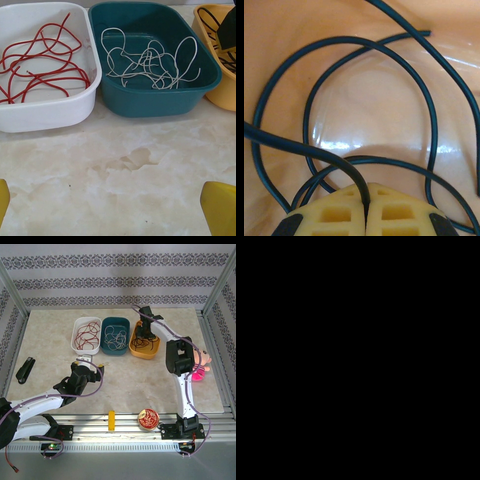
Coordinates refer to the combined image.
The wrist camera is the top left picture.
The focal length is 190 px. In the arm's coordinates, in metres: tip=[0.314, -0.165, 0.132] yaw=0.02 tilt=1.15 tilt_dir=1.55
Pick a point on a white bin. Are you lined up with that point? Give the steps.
White bin: pixel (23, 120)
Going straight down, the gripper lands at: (92, 233)
Gap right in the image ≈ -0.083 m
Gap up in the image ≈ 0.101 m
Image right, in the arm's axes = (cos(yaw), sin(yaw)) = (cos(0.02), sin(0.02)) = (1.000, 0.020)
Image up, in the arm's axes = (-sin(yaw), cos(yaw)) = (-0.020, 1.000)
Move = gap right * image right + gap up * image up = -0.083 * (1.000, 0.020) + 0.101 * (-0.020, 1.000) = (-0.085, 0.099) m
Goal = tip + move = (0.314, -0.165) + (-0.085, 0.099) = (0.229, -0.066) m
Length of the move = sqrt((-0.085)^2 + 0.099^2) = 0.130 m
Lined up (within 0.02 m)? 0.130 >= 0.02, so no
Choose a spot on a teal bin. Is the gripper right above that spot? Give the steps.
Teal bin: pixel (155, 103)
Going straight down, the gripper lands at: (92, 233)
Gap right in the image ≈ 0.069 m
Gap up in the image ≈ 0.136 m
Image right, in the arm's axes = (cos(yaw), sin(yaw)) = (cos(0.02), sin(0.02)) = (1.000, 0.020)
Image up, in the arm's axes = (-sin(yaw), cos(yaw)) = (-0.020, 1.000)
Move = gap right * image right + gap up * image up = 0.069 * (1.000, 0.020) + 0.136 * (-0.020, 1.000) = (0.066, 0.137) m
Goal = tip + move = (0.314, -0.165) + (0.066, 0.137) = (0.380, -0.028) m
Length of the move = sqrt(0.066^2 + 0.137^2) = 0.152 m
Lined up (within 0.02 m)? 0.152 >= 0.02, so no
